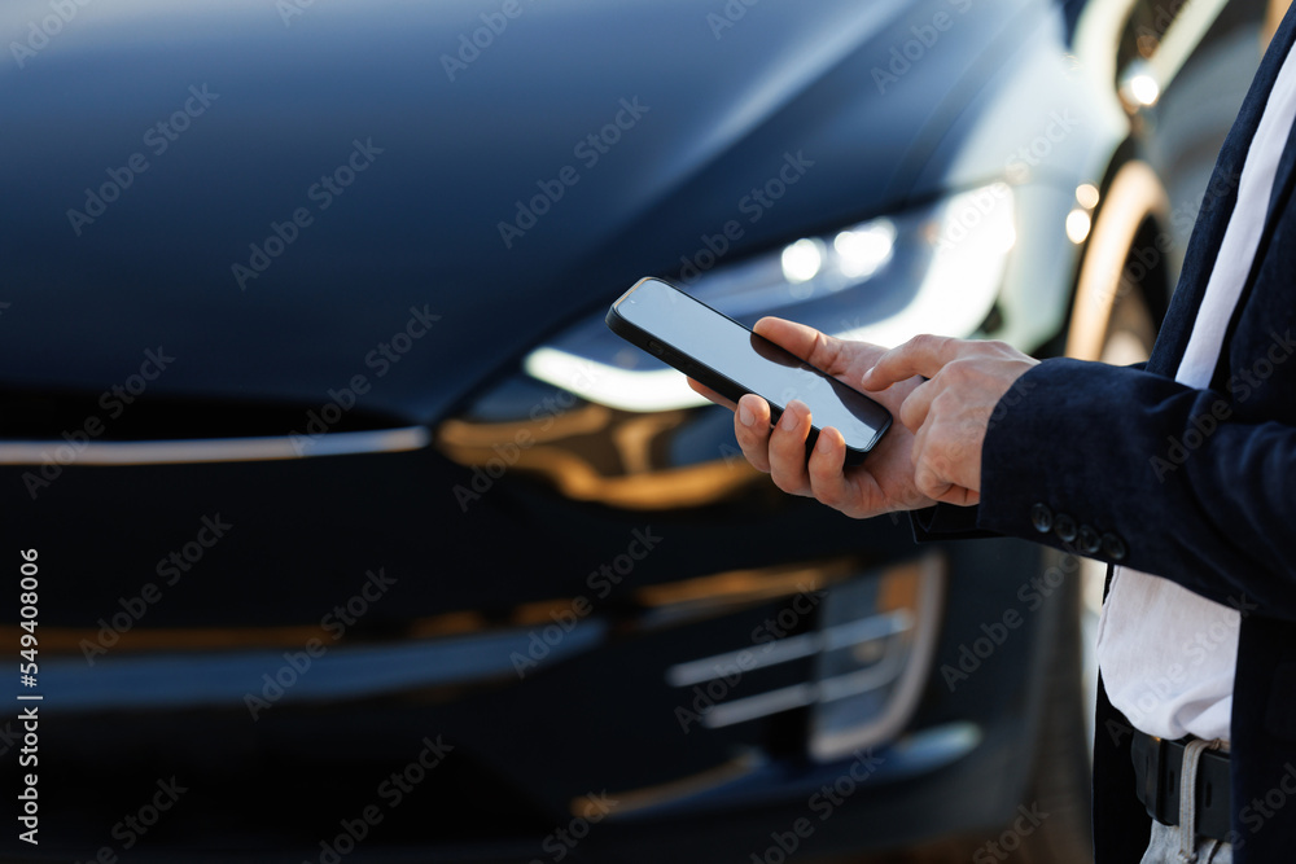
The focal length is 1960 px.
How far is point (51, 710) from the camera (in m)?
1.086
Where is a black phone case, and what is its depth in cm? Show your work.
Location: (716, 376)
Edges: (607, 316), (871, 448)
Apparent size = √((871 - 607)² + (448 - 316)²) = 295 px
True size ≈ 14.2 cm
Distance from the camera = focal length × true size / apparent size = 1960 × 14.2 / 295 = 94.3 cm
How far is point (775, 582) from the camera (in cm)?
107.8
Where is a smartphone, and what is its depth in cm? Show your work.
Location: (741, 362)
Edges: (620, 299), (881, 434)
Apparent size = √((881 - 620)² + (434 - 299)²) = 294 px
True size ≈ 14.1 cm
Distance from the camera = focal length × true size / apparent size = 1960 × 14.1 / 294 = 94.0 cm
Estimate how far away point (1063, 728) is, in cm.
115.3
